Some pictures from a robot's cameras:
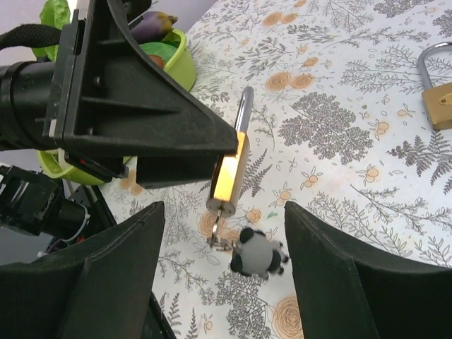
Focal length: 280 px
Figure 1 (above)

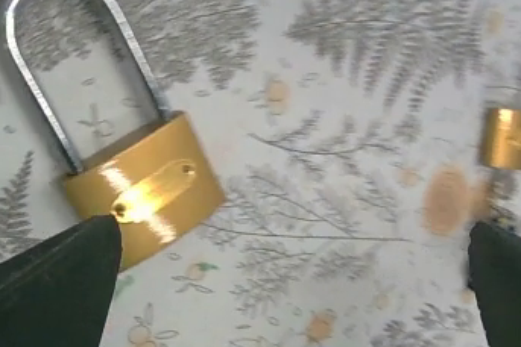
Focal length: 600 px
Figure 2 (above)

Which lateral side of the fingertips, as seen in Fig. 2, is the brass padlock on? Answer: left
